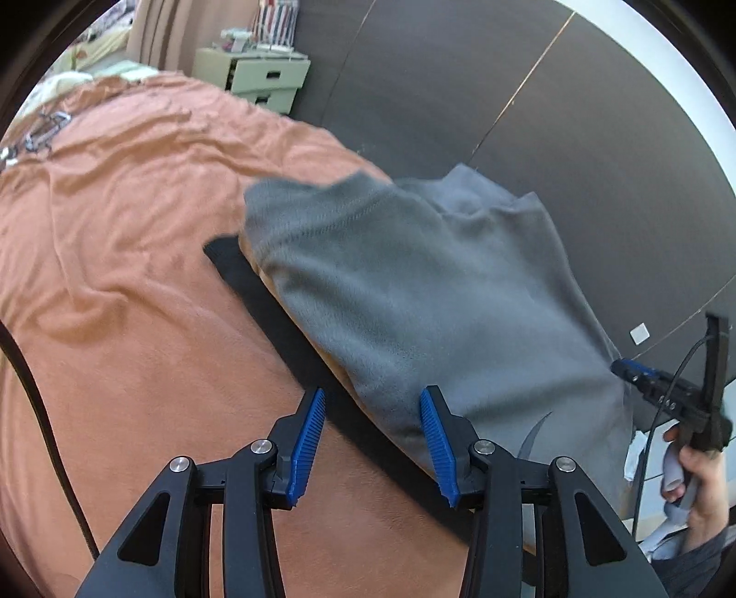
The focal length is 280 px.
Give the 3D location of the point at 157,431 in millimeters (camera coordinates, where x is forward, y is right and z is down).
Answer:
(101, -105, 57)

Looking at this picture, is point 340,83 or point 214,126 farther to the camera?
point 340,83

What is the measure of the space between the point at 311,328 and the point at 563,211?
1052mm

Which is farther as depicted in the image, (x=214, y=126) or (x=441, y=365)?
(x=214, y=126)

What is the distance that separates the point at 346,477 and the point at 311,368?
0.200 feet

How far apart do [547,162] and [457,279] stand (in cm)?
93.5

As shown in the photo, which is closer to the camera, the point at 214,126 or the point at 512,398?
the point at 512,398

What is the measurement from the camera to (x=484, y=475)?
67 millimetres

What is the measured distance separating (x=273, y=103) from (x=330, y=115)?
27.4cm

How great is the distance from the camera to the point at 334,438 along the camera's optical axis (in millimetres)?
135

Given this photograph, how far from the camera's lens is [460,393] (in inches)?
5.24

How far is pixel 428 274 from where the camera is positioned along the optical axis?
16.0 cm

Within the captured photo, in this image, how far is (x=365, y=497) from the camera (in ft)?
0.41

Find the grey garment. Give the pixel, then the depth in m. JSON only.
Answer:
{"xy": [414, 285], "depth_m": 0.151}

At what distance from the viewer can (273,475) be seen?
0.224ft

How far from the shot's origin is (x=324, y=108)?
102.0 centimetres

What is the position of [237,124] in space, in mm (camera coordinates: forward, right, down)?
(262, -164, -238)

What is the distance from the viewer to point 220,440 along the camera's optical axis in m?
0.11
